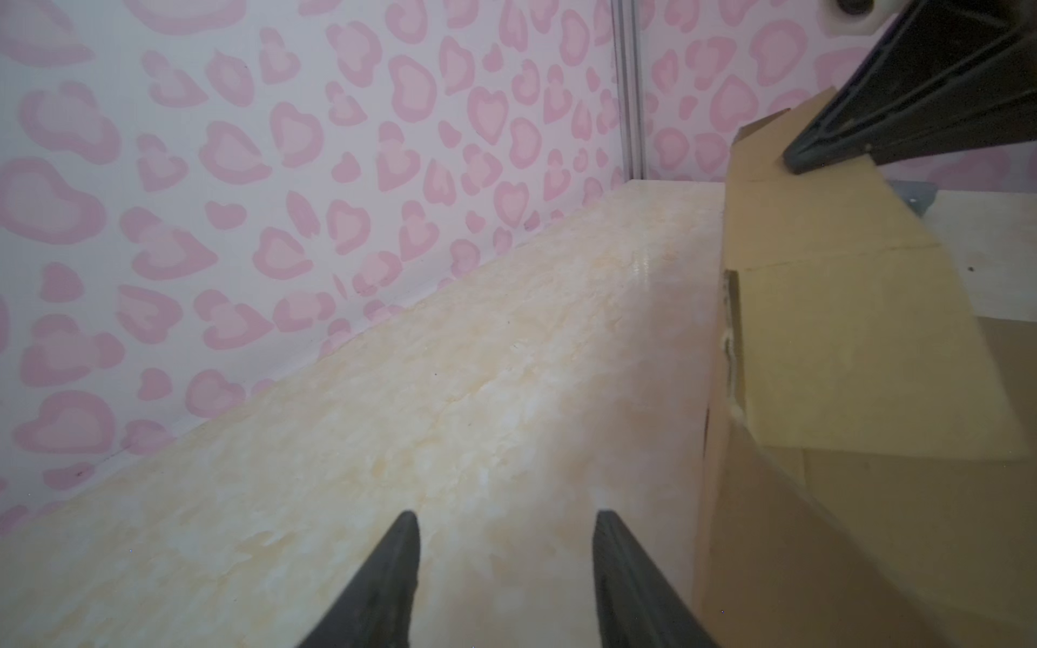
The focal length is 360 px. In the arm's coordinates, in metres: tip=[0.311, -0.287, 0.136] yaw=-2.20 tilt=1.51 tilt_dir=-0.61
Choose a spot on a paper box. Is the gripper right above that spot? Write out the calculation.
Paper box: at (841, 347)
Spot straight below the gripper: below the picture
Offset right in the picture ≈ 0.098 m
Offset up in the picture ≈ 0.024 m
Picture right, in the arm's axes = (cos(yaw), sin(yaw)) = (cos(-2.20), sin(-2.20)) = (-0.589, -0.808)
Picture up, in the arm's axes = (-sin(yaw), cos(yaw)) = (0.808, -0.589)
Move = offset right × picture right + offset up × picture up = 0.098 × (-0.589, -0.808) + 0.024 × (0.808, -0.589) = (-0.038, -0.093) m
New position = tip + move = (0.311, -0.287) + (-0.038, -0.093) = (0.273, -0.380) m
Distance to move = √((-0.038)² + (-0.093)²) = 0.100 m
Lined up (within 0.02 m)? 0.100 ≥ 0.02, so no
